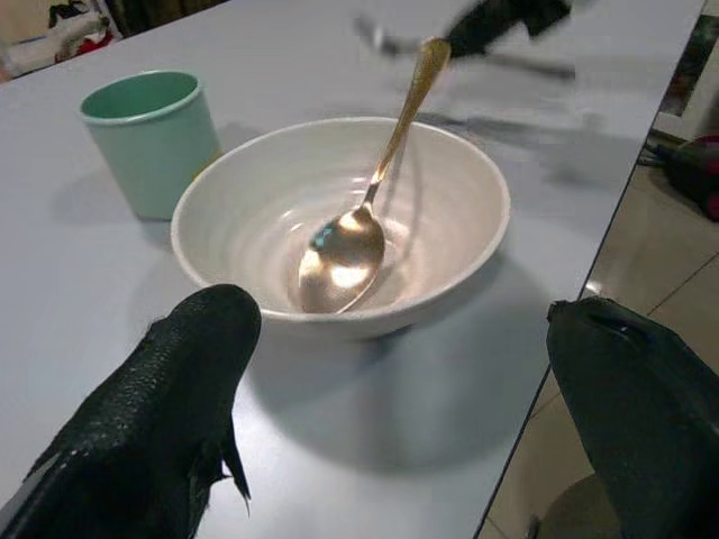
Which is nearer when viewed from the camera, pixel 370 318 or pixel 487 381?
pixel 370 318

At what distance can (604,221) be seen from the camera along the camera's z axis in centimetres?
30.7

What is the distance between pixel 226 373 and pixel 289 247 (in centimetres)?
19.4

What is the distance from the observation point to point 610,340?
0.076m

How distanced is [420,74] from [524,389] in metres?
0.190

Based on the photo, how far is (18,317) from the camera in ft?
0.885

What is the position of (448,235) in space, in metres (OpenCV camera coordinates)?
(0.047, -0.022, 0.255)

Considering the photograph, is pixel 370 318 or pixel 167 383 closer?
pixel 167 383

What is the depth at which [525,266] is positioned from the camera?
283 millimetres

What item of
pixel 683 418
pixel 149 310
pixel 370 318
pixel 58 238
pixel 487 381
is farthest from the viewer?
pixel 58 238

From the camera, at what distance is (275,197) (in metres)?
0.270

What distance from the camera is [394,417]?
0.713 ft

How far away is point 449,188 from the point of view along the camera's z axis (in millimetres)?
257

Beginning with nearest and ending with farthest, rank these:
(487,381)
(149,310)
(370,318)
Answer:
(370,318) → (487,381) → (149,310)

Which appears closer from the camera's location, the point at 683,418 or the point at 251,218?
the point at 683,418

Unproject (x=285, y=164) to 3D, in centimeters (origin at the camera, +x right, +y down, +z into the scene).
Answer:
(-4.7, -6.5, 27.0)

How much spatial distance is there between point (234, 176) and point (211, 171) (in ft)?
0.046

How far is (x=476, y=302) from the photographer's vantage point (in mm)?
264

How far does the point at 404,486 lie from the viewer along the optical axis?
19.6 centimetres

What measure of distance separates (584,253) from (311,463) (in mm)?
208

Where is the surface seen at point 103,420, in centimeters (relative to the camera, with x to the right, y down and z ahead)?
(-3.3, 1.9, 5.8)

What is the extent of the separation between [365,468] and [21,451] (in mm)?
163

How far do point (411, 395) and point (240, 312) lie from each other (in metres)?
0.152
